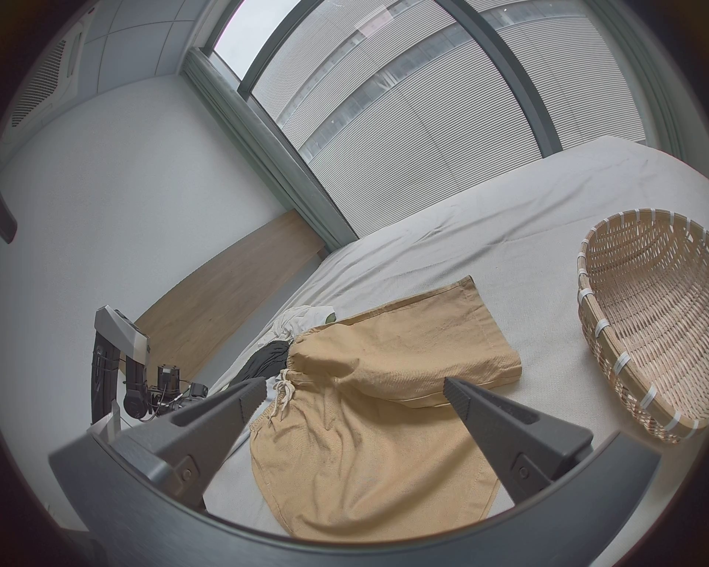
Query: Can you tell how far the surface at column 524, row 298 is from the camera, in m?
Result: Around 0.229 meters
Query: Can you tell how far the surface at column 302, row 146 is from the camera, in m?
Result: Around 1.208 meters
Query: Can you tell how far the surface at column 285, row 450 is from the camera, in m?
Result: Around 0.263 meters
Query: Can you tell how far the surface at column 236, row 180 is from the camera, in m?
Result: Around 1.156 meters
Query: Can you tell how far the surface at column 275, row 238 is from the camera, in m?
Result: Around 1.236 meters
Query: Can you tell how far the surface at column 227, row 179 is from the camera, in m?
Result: Around 1.107 meters
